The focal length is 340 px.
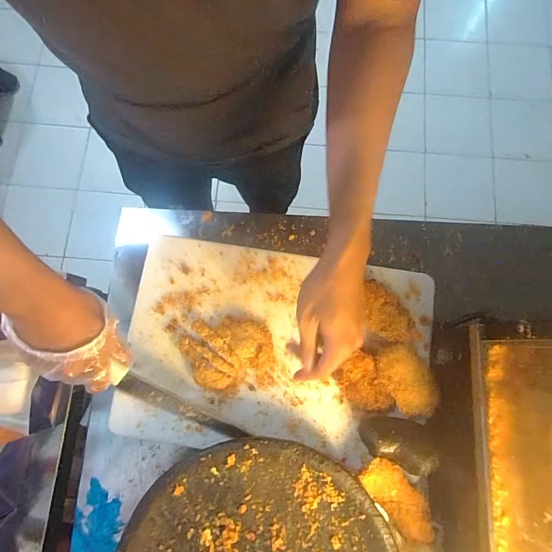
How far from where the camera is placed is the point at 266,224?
0.562 meters

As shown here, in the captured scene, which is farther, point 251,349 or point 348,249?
point 251,349

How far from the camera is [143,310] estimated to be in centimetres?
51.4

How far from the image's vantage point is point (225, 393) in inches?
19.53

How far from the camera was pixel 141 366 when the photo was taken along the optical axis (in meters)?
0.502

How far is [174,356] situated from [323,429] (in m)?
0.243

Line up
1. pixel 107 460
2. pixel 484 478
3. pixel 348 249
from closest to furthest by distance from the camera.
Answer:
1. pixel 348 249
2. pixel 484 478
3. pixel 107 460

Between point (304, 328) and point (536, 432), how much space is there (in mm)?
270

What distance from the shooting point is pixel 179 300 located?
0.518m

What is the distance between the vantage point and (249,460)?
42.7 cm

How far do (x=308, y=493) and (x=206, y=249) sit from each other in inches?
14.38

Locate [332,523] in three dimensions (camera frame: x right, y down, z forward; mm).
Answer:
(71, 308, 423)

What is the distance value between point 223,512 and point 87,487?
0.665 ft

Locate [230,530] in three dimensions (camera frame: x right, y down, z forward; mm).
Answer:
(-56, 317, 422)

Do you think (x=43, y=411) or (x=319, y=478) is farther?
(x=43, y=411)

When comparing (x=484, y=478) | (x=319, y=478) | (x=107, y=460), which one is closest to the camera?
(x=484, y=478)

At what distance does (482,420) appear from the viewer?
1.238 ft

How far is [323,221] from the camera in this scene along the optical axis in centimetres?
56.1

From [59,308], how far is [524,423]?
20.15 inches

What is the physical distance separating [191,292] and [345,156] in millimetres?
305

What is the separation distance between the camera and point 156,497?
409 millimetres

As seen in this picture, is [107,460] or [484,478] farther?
[107,460]

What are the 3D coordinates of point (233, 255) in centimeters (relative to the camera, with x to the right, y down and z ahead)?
(-6.7, -3.2, 53.5)
